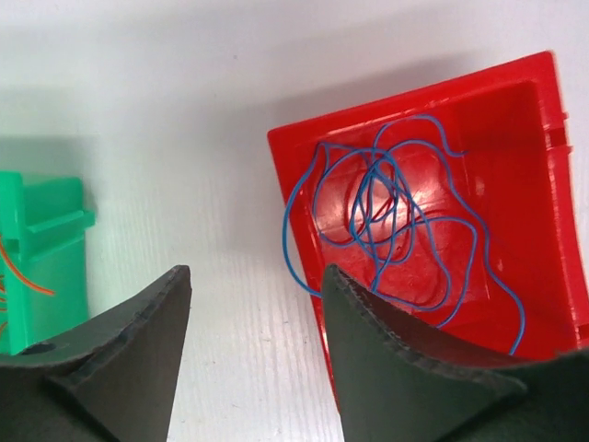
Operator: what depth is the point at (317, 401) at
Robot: Approx. 28.1 cm
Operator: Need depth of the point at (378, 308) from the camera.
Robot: Approx. 9.9 cm
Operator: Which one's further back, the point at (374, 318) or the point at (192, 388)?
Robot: The point at (192, 388)
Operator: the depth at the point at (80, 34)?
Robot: Approx. 22.8 cm
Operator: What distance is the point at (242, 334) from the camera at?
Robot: Approx. 26.9 cm
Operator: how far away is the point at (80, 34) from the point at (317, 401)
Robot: Approx. 28.7 cm
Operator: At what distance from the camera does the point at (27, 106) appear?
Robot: Approx. 23.3 cm
